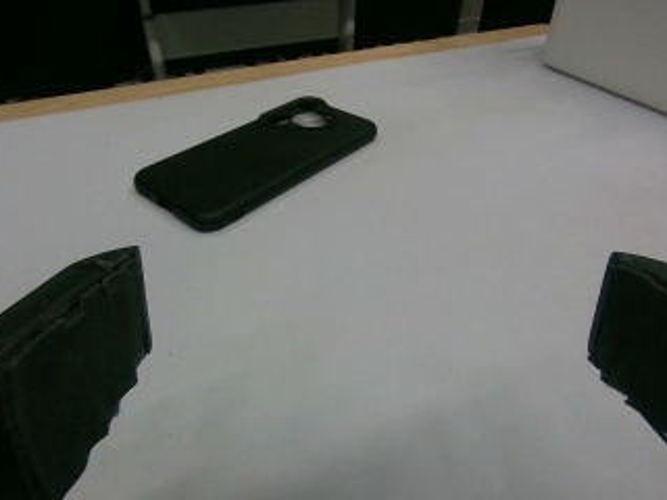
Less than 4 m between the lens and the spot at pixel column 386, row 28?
yes
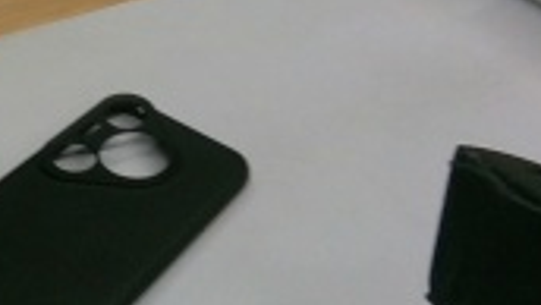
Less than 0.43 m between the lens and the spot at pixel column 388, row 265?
yes
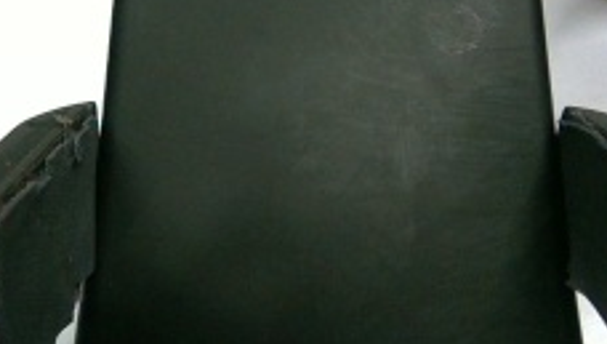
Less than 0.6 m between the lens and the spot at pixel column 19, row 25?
yes
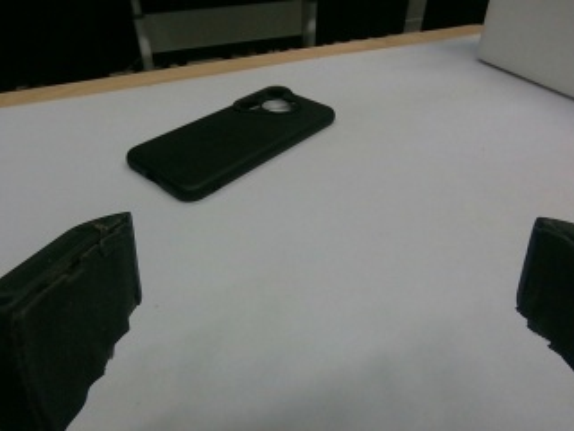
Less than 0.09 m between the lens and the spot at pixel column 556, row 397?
no
